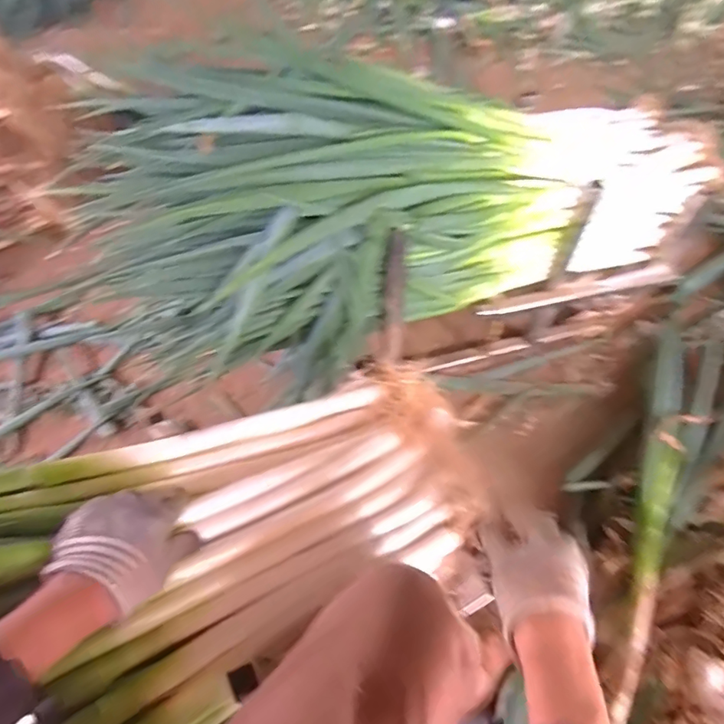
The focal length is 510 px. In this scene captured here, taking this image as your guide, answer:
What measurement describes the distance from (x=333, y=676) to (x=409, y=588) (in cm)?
8.6

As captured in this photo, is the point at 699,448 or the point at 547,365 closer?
the point at 699,448

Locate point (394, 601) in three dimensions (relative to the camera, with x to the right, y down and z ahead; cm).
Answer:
(2.5, 18.8, 40.0)

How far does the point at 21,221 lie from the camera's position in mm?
1215

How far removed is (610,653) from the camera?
26.84 inches

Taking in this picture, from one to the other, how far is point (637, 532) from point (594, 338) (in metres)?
0.410

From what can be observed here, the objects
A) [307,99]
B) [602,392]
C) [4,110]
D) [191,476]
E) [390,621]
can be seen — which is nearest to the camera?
[390,621]

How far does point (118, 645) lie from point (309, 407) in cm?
30.3

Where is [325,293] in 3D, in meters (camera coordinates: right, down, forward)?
(-0.052, -0.096, 0.720)

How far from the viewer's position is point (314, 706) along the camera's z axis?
35.6 centimetres

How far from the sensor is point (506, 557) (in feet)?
1.278

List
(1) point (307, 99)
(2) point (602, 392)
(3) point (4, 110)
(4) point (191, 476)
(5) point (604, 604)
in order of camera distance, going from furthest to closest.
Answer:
1. (3) point (4, 110)
2. (2) point (602, 392)
3. (5) point (604, 604)
4. (1) point (307, 99)
5. (4) point (191, 476)

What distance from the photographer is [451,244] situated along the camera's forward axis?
73.4cm

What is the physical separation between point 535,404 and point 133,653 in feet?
2.572

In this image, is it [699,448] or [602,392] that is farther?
[602,392]

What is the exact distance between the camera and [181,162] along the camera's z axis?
0.638m

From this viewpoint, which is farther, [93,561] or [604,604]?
[604,604]

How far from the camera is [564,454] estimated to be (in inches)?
36.27

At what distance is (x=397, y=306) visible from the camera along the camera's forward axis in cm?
79.1

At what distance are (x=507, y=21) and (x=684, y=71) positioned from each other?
52.5cm

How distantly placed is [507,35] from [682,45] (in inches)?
18.92

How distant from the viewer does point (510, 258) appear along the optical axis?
812 mm

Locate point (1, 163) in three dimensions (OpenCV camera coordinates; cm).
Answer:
(-80.9, -44.6, 115.2)
